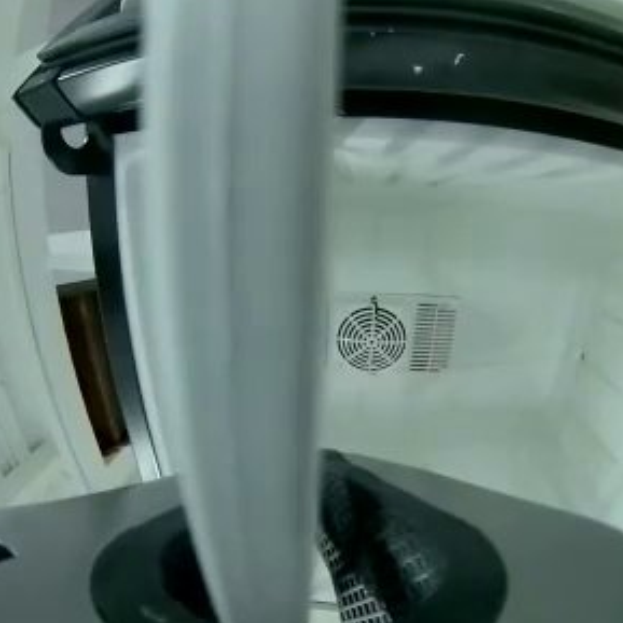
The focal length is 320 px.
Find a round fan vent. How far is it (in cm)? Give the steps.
Location: (369, 335)
Opposite edges: (349, 362), (396, 314)
Apparent size = sqrt((396 - 349)**2 + (362 - 314)**2) = 67 px
Real size ~ 7.6 cm
Depth = focal length * real size / apparent size = 320 * 7.6 / 67 = 36.3 cm
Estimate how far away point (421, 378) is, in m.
0.36
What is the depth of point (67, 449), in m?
1.46
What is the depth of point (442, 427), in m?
0.38
